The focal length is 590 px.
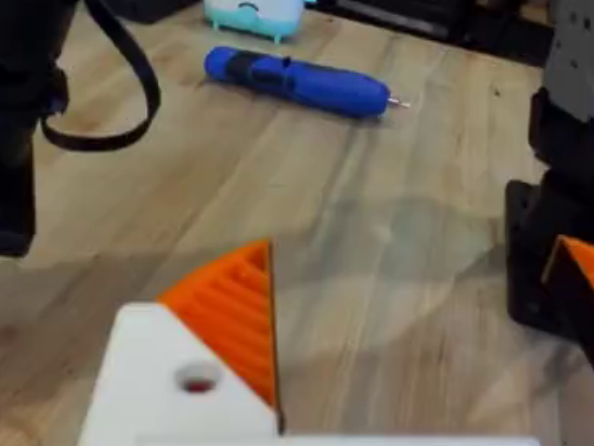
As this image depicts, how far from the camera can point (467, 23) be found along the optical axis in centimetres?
176.6

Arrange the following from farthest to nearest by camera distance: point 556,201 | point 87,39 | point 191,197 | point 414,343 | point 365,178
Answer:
point 87,39 > point 365,178 > point 191,197 > point 556,201 > point 414,343

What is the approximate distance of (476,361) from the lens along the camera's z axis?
389 millimetres

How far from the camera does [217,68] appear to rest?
2.124 ft

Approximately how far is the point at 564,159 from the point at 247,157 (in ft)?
0.87

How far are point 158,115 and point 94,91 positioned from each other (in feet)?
0.26

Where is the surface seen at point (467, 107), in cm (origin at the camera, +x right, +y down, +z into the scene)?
(20.7, -14.0, 72.8)

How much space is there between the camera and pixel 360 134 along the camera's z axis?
2.046 feet

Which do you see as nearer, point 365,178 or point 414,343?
point 414,343

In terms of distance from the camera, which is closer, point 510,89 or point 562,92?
point 562,92

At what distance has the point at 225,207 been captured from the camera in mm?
476

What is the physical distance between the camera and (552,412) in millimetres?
366

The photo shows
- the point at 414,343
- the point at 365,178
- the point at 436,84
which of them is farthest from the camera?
the point at 436,84

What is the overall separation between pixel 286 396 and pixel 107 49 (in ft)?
1.68

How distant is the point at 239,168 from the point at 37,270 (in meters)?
0.20

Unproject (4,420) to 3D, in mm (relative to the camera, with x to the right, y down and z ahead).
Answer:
(-151, 102, 295)

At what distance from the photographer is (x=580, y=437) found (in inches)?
13.95

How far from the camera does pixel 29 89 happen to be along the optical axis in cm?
21.8

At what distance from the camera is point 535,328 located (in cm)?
42.4

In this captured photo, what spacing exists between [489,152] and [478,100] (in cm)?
14.0

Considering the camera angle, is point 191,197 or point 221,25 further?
point 221,25

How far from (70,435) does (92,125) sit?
32.8 cm

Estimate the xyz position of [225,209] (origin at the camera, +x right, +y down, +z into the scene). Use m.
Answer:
(-0.059, -0.011, 0.476)
